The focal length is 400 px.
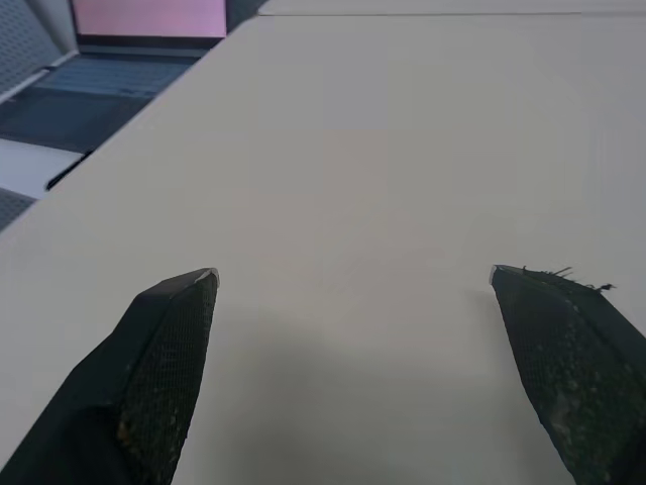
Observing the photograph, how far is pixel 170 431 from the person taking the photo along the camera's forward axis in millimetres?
69

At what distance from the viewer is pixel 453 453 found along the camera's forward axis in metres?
0.082

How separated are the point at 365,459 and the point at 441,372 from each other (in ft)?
0.092

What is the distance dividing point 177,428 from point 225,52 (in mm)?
291

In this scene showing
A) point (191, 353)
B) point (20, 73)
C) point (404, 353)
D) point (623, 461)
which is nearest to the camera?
point (623, 461)

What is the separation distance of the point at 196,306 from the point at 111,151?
0.177 meters

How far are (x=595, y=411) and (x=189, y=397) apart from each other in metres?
0.072

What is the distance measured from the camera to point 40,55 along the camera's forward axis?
81.1cm

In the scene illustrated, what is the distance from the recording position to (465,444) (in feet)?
0.272

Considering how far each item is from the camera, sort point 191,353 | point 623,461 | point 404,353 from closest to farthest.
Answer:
1. point 623,461
2. point 191,353
3. point 404,353

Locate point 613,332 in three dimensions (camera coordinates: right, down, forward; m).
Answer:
(0.046, 0.014, 0.064)

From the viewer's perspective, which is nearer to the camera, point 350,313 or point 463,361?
point 463,361

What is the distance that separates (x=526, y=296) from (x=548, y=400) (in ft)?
0.068

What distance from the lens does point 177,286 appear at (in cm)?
8.0

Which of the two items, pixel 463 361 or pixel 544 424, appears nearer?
pixel 544 424

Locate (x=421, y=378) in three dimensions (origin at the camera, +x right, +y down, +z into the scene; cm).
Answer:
(2.4, 3.3, 9.9)

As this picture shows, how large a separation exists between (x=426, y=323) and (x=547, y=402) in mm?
39

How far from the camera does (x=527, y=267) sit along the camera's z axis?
113 mm

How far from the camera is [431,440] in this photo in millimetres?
86

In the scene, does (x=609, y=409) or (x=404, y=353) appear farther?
(x=404, y=353)

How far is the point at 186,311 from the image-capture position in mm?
79

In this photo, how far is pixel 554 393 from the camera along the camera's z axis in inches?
2.92

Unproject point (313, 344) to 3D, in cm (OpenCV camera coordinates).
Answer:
(-0.3, 2.8, 11.2)
